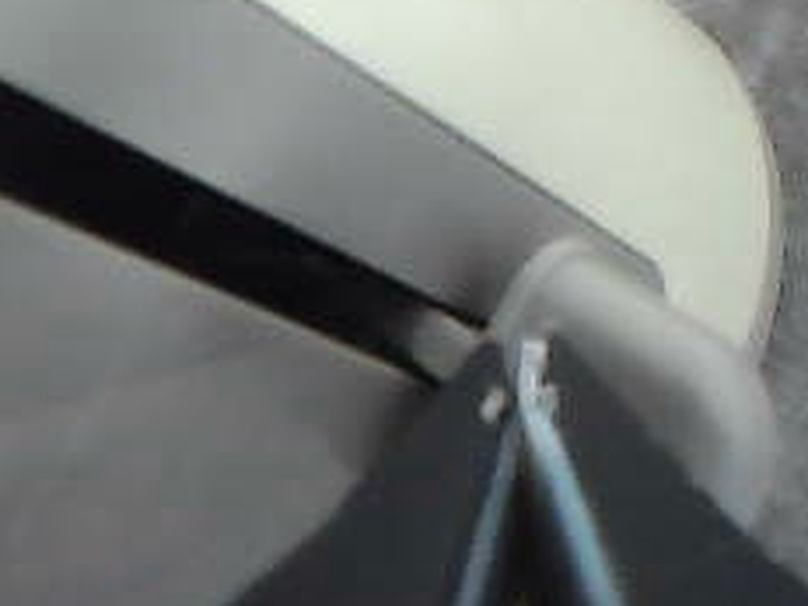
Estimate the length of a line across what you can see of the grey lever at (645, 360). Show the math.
Real size: about 2.9 cm
Edge pixels: (527, 271), (775, 459)
Apparent size = sqrt((775 - 527)^2 + (459 - 271)^2) = 311 px
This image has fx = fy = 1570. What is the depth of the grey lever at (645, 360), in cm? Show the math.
Distance = focal length * real size / apparent size = 1570 * 2.9 / 311 = 14.6 cm
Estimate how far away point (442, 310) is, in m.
0.14
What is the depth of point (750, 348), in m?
0.19
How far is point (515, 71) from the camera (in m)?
0.14
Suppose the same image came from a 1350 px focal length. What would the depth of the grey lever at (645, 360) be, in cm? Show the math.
Distance = focal length * real size / apparent size = 1350 * 2.9 / 311 = 12.6 cm
